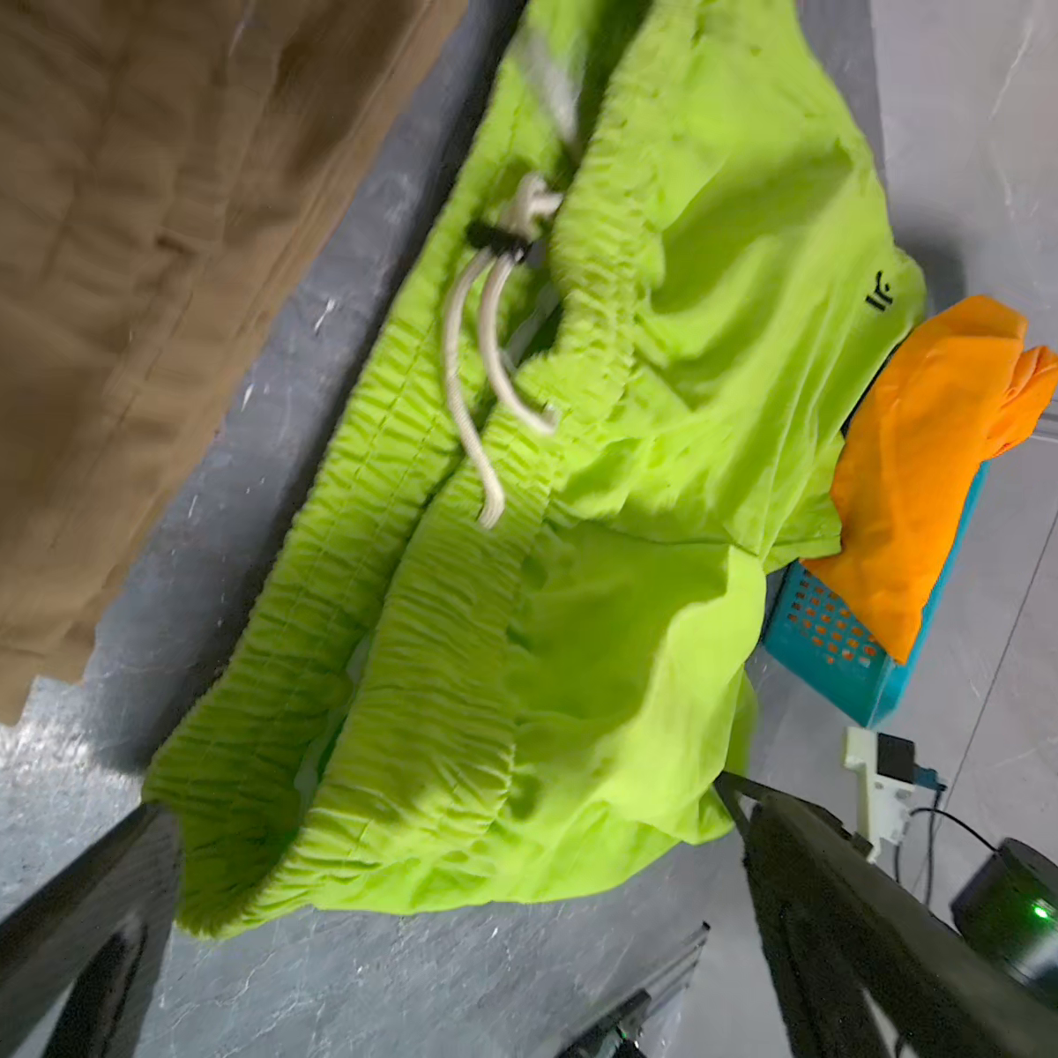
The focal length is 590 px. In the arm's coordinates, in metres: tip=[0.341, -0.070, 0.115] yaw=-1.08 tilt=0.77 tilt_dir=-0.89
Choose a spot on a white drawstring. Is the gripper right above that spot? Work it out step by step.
White drawstring: pixel (535, 204)
Where the gripper would land: (198, 607)
Error right in the image ~ 0.110 m
Error up in the image ~ 0.102 m
Image right, in the arm's axes = (cos(yaw), sin(yaw)) = (cos(-1.08), sin(-1.08)) = (0.471, -0.882)
Image up, in the arm's axes = (-sin(yaw), cos(yaw)) = (0.882, 0.471)
Move = error right * image right + error up * image up = 0.110 * (0.471, -0.882) + 0.102 * (0.882, 0.471) = (0.142, -0.049) m
New position = tip + move = (0.341, -0.070) + (0.142, -0.049) = (0.483, -0.119) m
Length of the move = sqrt(0.142**2 + (-0.049)**2) = 0.150 m
Lined up (within 0.02 m)? 0.150 >= 0.02, so no
